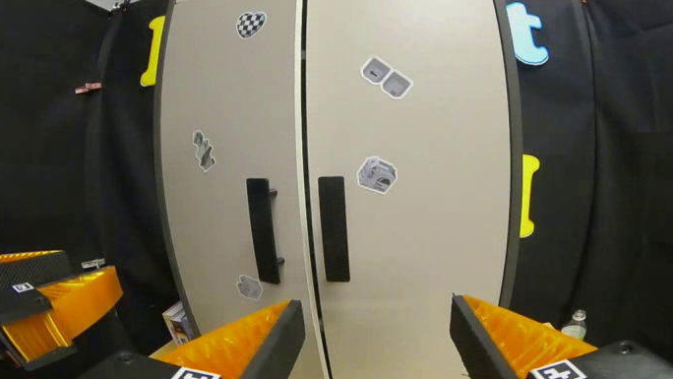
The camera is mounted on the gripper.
depth at point 561,361:
6.3 cm
the small box seen at 175,321 range from camera:
67.0 cm
dist the small box seen at 175,321 to point 219,57:
69.9 cm
point 423,266 depth (from camera):
40.2 cm
front-most of point 219,57, point 511,78:
point 511,78
point 616,187 rearward offset from point 438,234:
41.5 cm
point 474,242 camera range:
38.3 cm
